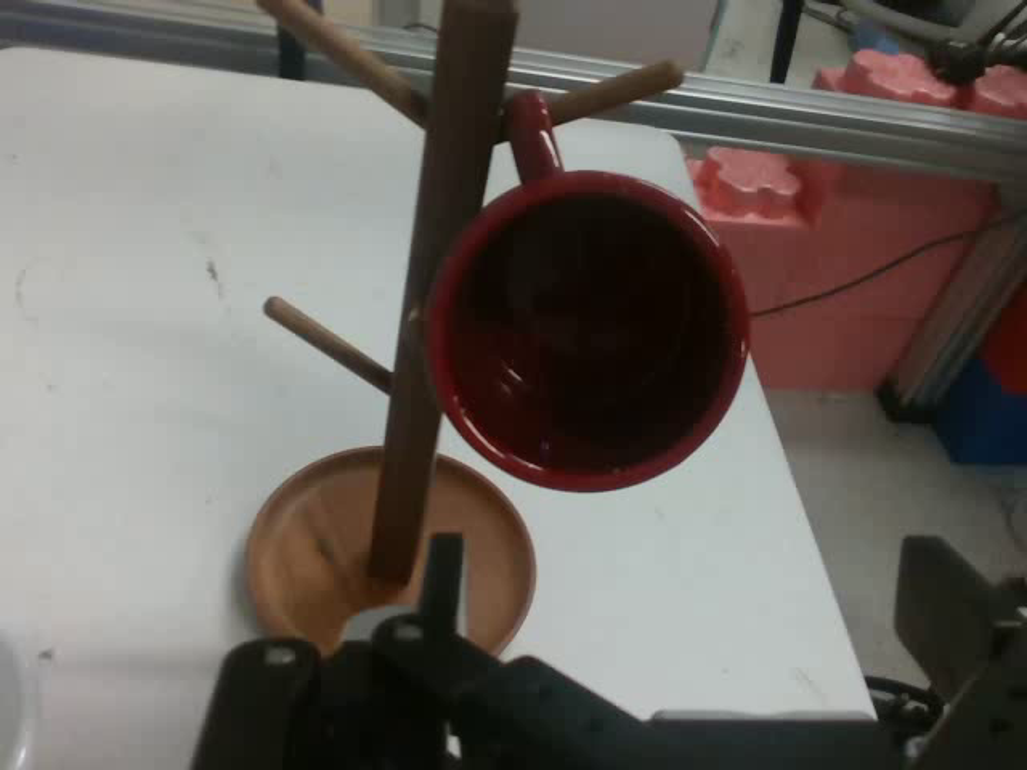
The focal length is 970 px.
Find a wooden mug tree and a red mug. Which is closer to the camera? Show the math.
Wooden mug tree: pixel (461, 116), depth ~ 30.4 cm
Red mug: pixel (586, 324), depth ~ 37.5 cm
Depths: 30.4 < 37.5
Closer to the camera: wooden mug tree
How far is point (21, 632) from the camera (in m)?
0.46
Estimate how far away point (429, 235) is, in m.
0.34
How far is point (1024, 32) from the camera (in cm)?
130.2
